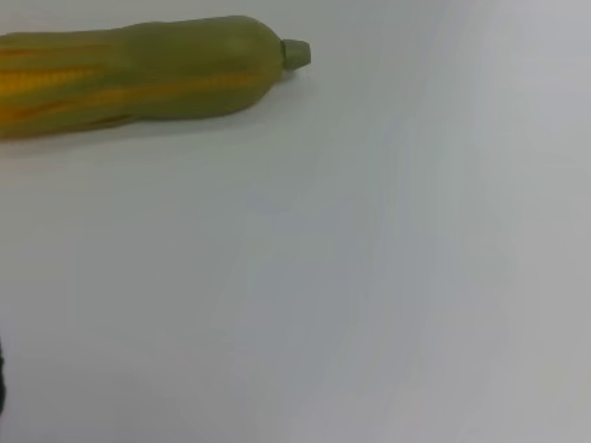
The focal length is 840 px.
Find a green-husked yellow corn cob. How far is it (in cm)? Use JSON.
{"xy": [97, 73], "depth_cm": 41.4}
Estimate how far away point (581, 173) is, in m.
0.432
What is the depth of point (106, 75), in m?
0.414
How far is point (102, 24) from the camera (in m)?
0.484
